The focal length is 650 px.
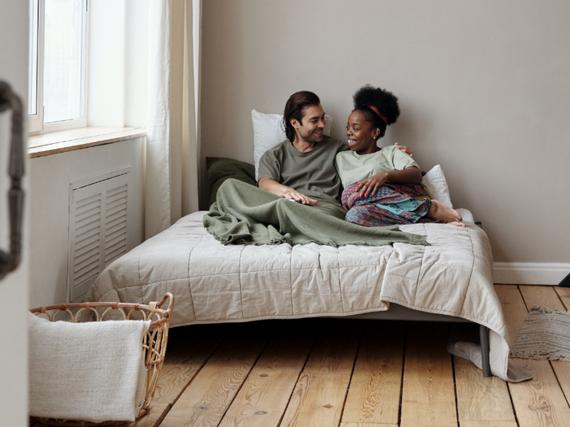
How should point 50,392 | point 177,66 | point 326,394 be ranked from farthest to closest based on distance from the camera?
point 177,66 > point 326,394 > point 50,392

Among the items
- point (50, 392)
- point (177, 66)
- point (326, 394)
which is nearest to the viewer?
point (50, 392)

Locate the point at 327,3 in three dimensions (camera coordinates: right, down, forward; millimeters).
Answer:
(229, -1129, 3503)

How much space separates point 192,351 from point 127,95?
1.35 m

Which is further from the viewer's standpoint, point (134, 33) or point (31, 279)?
point (134, 33)

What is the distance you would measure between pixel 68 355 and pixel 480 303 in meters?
1.33

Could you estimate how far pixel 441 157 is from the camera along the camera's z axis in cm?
351

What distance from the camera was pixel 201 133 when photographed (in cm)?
370

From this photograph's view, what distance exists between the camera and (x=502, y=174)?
3.48m

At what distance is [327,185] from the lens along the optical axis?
10.7 ft

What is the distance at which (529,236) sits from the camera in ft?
11.5

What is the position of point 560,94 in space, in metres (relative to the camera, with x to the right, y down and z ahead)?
(1.45, -0.63, 3.37)

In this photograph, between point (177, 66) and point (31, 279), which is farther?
point (177, 66)

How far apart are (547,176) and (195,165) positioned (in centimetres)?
186

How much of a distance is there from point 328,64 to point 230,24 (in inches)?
22.9

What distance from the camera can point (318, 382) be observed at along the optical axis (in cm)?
222

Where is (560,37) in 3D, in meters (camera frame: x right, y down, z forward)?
(1.43, -0.92, 3.34)

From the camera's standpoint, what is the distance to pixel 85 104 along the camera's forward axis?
3.22 metres

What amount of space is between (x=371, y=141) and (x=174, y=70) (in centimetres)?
102

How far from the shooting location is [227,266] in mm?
2330

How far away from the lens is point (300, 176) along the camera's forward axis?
10.7 feet

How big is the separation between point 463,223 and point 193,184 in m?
1.34

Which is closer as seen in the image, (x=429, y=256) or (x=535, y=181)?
(x=429, y=256)
